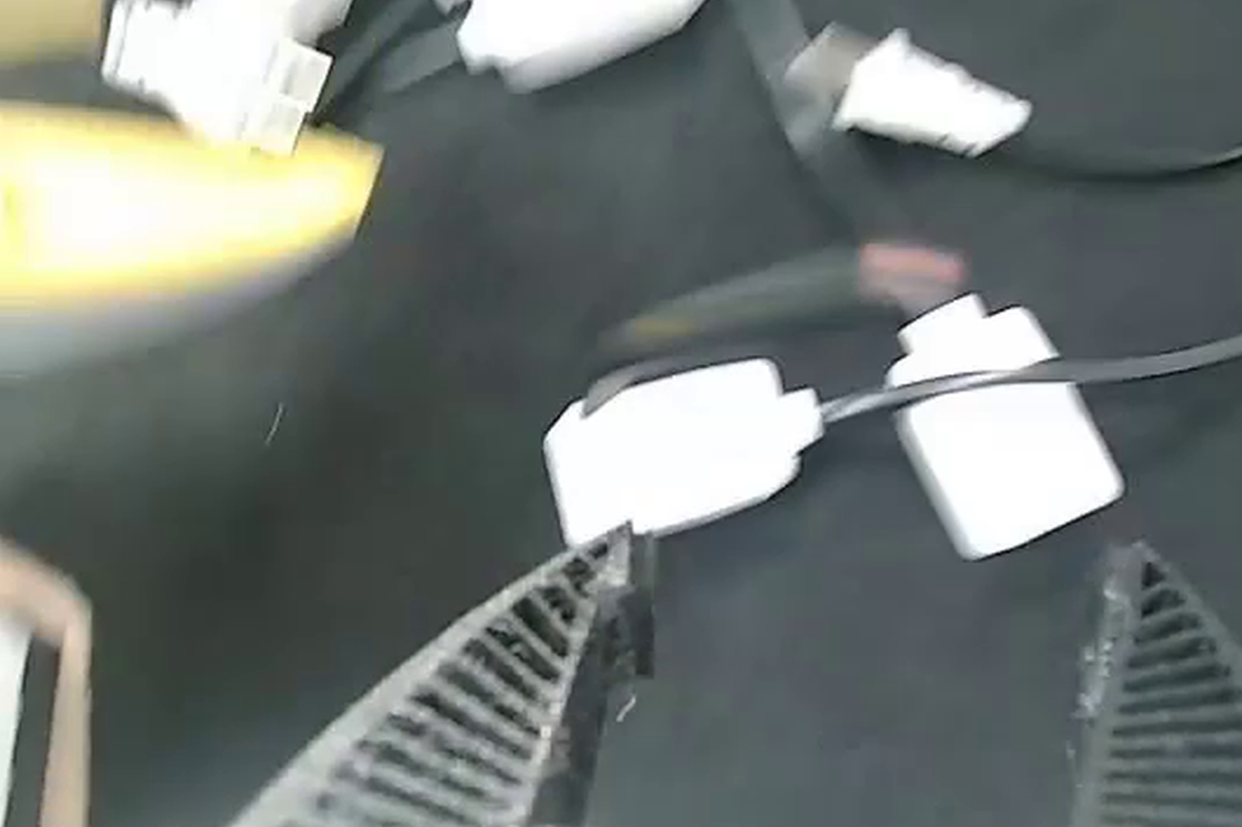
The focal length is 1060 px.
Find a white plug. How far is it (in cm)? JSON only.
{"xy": [697, 446], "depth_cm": 24.1}
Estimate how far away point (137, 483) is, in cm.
25.2
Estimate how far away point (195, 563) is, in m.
0.249
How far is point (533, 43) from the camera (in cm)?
25.8
